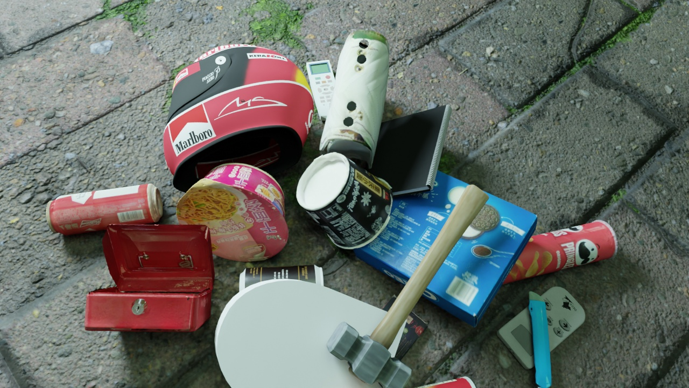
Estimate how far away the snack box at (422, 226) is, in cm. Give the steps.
Edge pixels: (392, 201), (510, 272)
Real span ≈ 22.6 cm
Span in the image = √((510 − 392)² + (272 − 201)²) = 138 px
Focal length ≈ 490 px
Distance from the camera = focal length × real span / span in the image = 490 × 22.6 / 138 = 80.2 cm
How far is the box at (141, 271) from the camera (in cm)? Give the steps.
Edge pixels: (86, 296), (211, 296)
Real span ≈ 18.6 cm
Span in the image = 211 − 86 = 125 px
Distance from the camera = focal length × real span / span in the image = 490 × 18.6 / 125 = 72.9 cm
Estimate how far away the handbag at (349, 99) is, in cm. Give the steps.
Edge pixels: (373, 31), (345, 156)
Real span ≈ 21.7 cm
Span in the image = √((373 − 345)² + (156 − 31)²) = 128 px
Distance from the camera = focal length × real span / span in the image = 490 × 21.7 / 128 = 83.1 cm
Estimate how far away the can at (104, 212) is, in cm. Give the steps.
Edge pixels: (46, 217), (162, 201)
Real span ≈ 19.6 cm
Span in the image = √((162 − 46)² + (217 − 201)²) = 117 px
Distance from the camera = focal length × real span / span in the image = 490 × 19.6 / 117 = 82.1 cm
